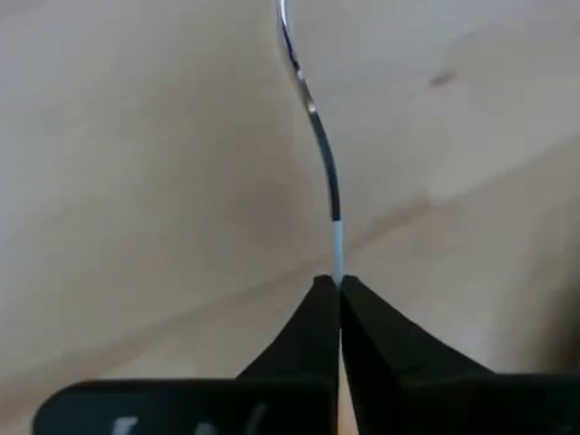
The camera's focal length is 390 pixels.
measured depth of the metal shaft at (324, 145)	4.8 inches
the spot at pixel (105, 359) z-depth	4.9 inches
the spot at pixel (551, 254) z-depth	6.0 inches
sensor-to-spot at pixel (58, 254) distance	4.5 inches
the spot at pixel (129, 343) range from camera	5.0 inches
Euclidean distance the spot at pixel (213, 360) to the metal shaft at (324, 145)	3.2 inches
